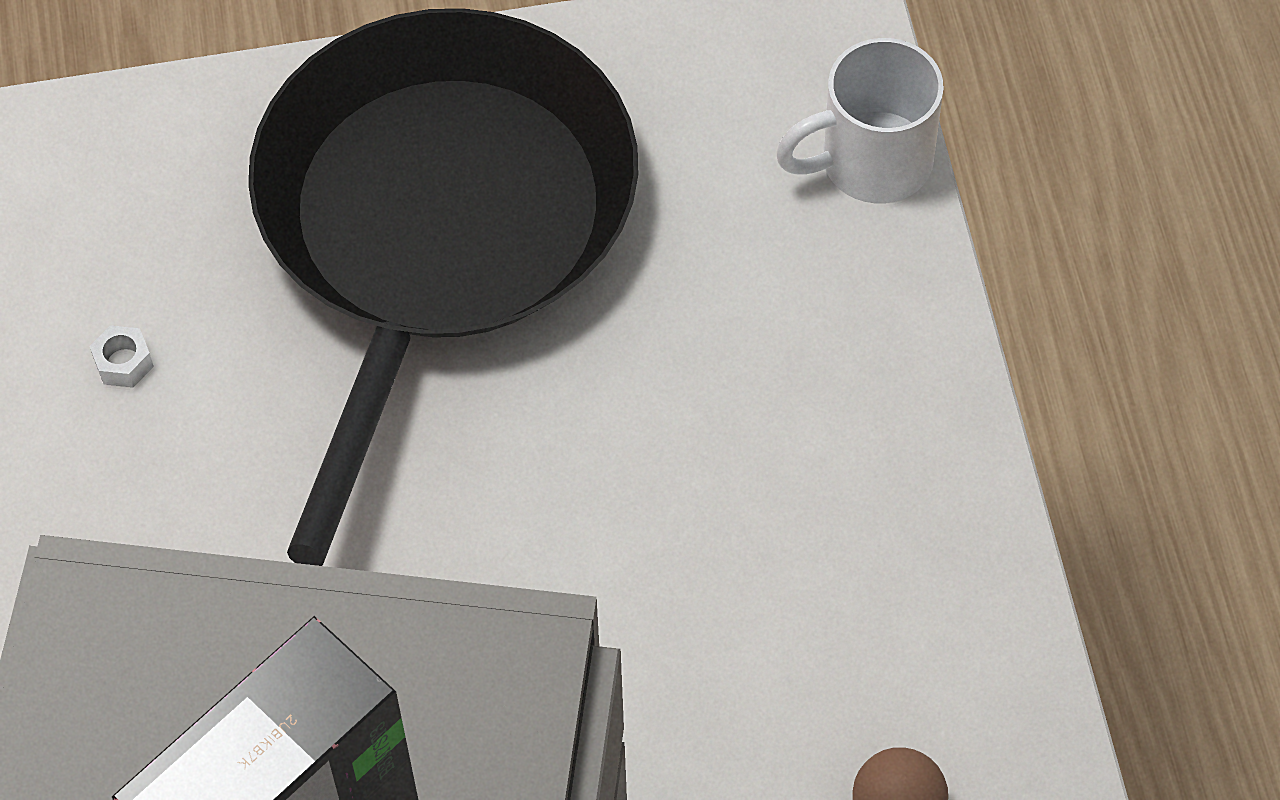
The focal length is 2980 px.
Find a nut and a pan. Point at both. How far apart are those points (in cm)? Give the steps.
Nut: at (116, 343), depth ~ 181.6 cm
Pan: at (435, 195), depth ~ 187.1 cm
Difference in the image plane ~ 21.2 cm
Depth difference = 187.1 - 181.6 = 5.5 cm
Total distance = sqrt(difference in the image plane**2 + depth difference**2) = sqrt(21.2**2 + 5.5**2) = 21.9 cm
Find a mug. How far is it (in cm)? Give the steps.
Location: (880, 100)
Opposite edges: (842, 190), (901, 40)
Size in pixels = sqrt((901 - 842)**2 + (190 - 40)**2) = 161 px
True size ~ 10.0 cm
Distance from the camera = focal length * true size / size in pixels = 2980 * 10.0 / 161 = 185.1 cm
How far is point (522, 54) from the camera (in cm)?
189.4
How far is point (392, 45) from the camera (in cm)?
189.5
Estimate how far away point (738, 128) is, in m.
1.898
